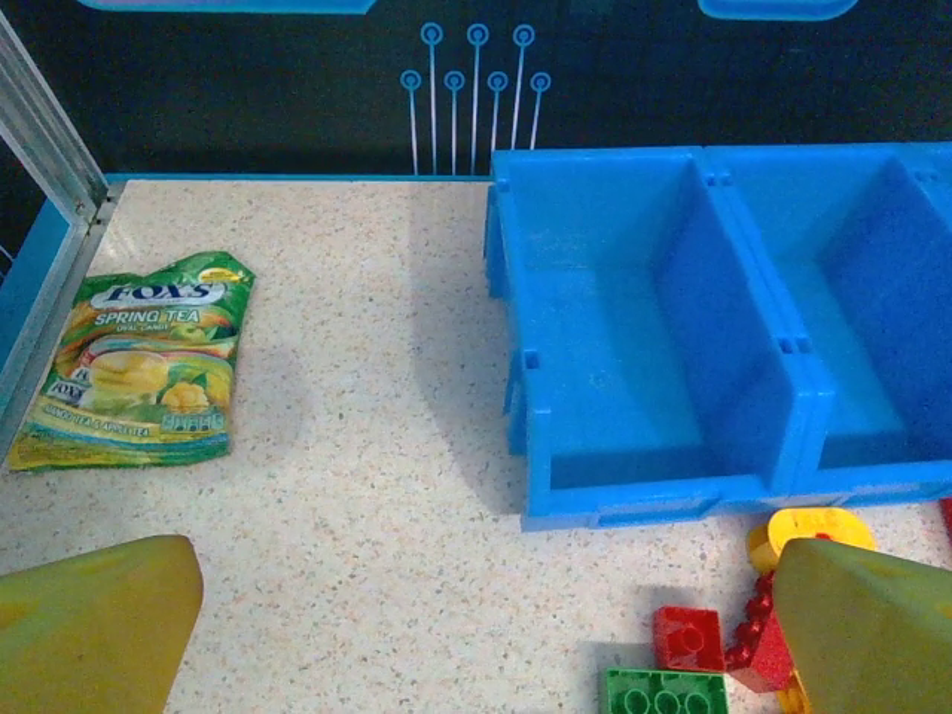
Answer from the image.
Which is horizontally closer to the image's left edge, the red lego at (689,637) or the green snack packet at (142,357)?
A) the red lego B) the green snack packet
B
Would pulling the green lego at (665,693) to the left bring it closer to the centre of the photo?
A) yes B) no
A
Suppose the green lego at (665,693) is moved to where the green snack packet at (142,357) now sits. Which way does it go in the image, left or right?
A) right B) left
B
